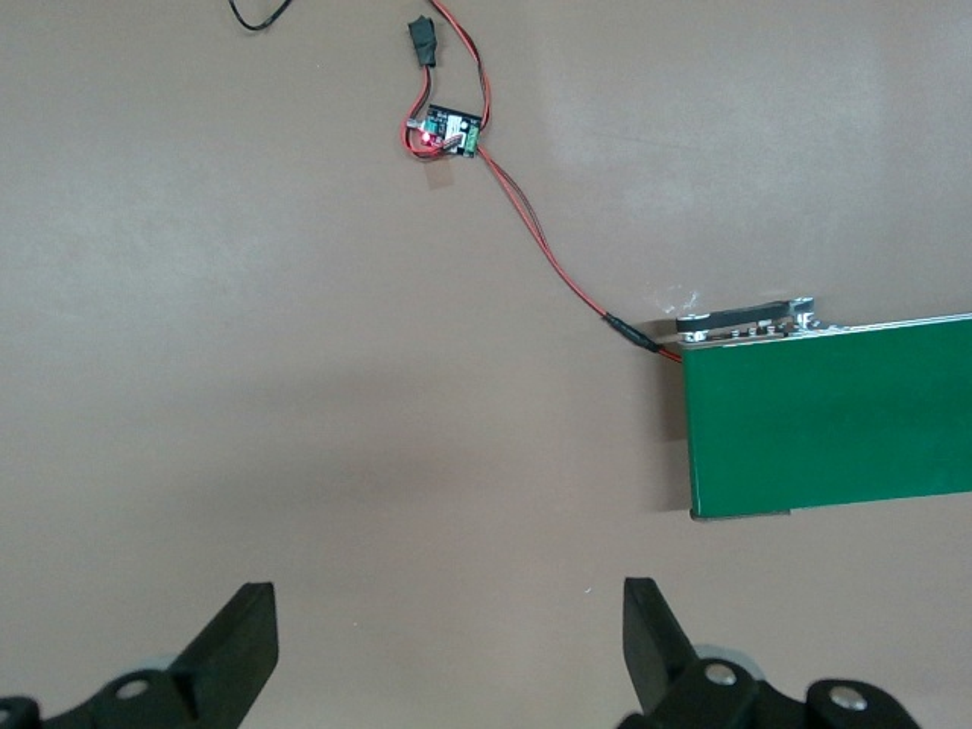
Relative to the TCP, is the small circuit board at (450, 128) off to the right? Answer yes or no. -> No.
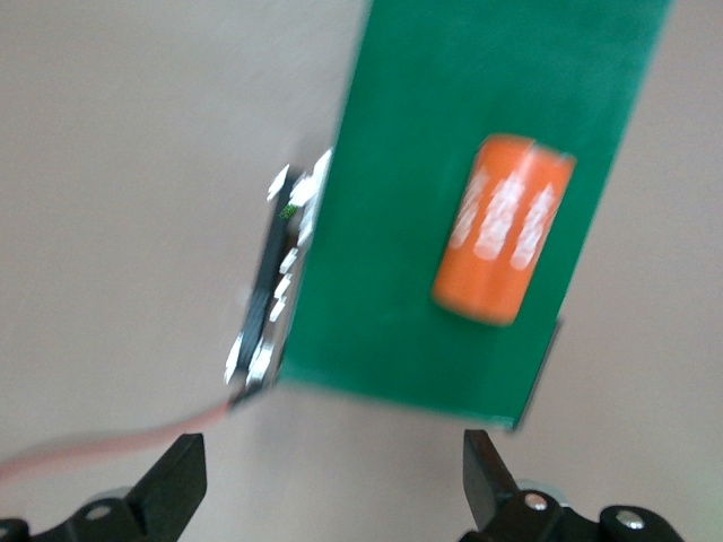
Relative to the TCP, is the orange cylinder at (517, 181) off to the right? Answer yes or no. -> Yes.
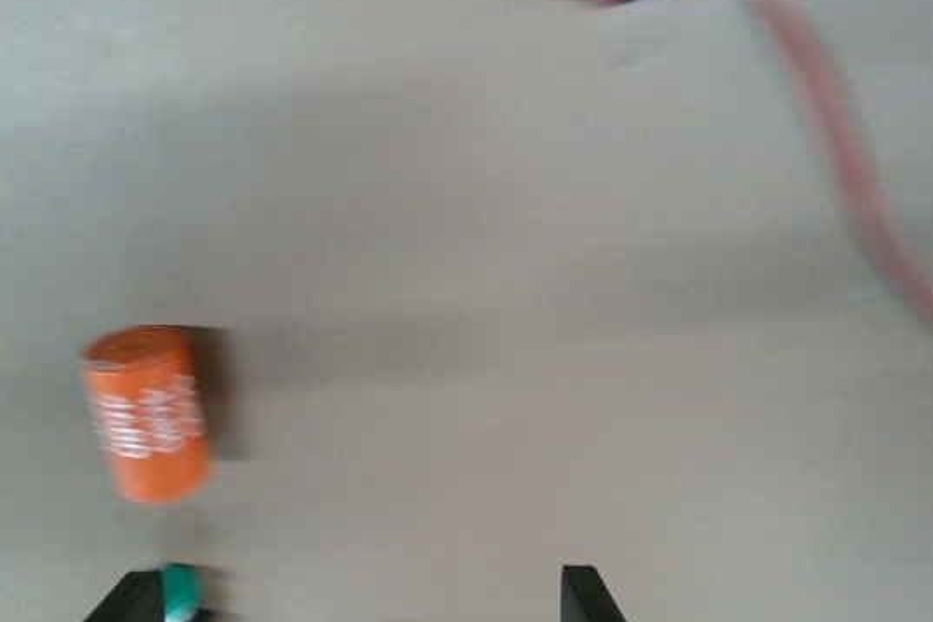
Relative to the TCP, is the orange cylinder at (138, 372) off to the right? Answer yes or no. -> No.
